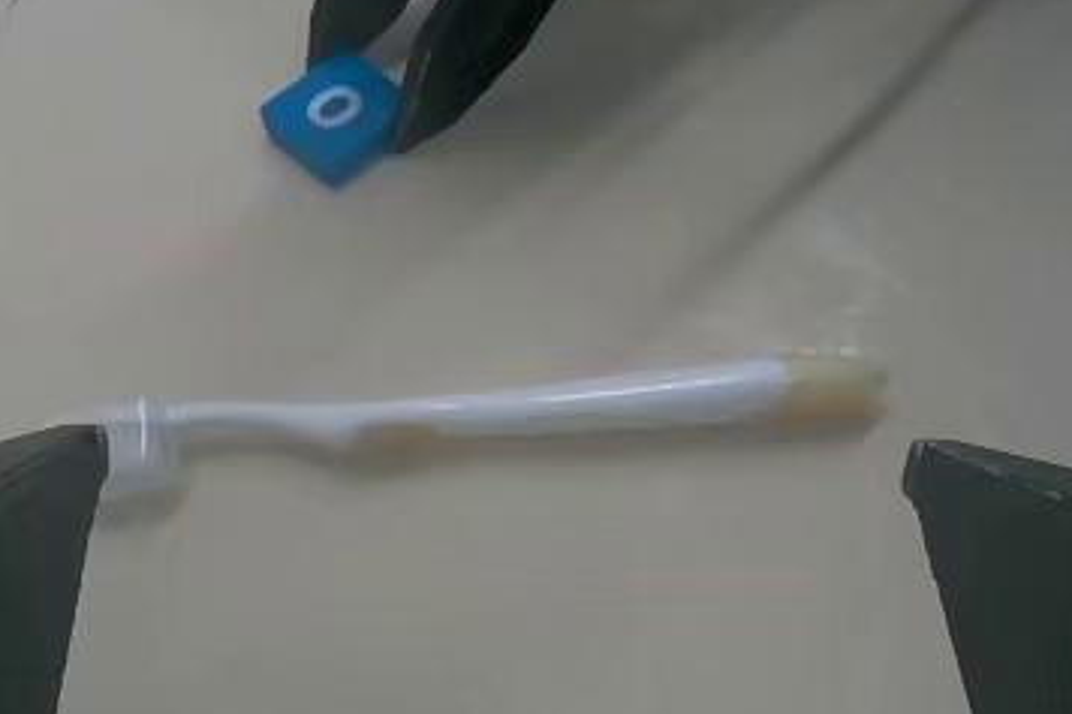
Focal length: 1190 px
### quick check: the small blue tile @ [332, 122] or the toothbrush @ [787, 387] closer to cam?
toothbrush

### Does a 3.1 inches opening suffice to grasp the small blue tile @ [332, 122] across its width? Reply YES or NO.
YES

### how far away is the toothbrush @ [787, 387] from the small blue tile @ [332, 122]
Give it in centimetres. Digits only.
14.3

